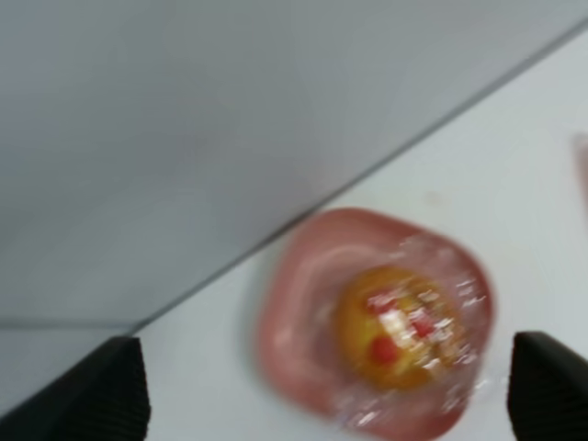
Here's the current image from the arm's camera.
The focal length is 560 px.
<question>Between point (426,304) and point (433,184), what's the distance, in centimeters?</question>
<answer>Just about 8.9 centimeters.</answer>
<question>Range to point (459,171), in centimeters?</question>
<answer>That's 38.8 centimeters.</answer>
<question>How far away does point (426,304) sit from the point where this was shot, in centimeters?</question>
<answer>Depth: 34.4 centimeters.</answer>
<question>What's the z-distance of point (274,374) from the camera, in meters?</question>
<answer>0.367 meters.</answer>
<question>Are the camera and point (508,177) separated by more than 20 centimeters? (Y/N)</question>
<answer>Y.</answer>
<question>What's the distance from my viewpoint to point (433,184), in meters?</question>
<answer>About 0.388 meters from the camera.</answer>
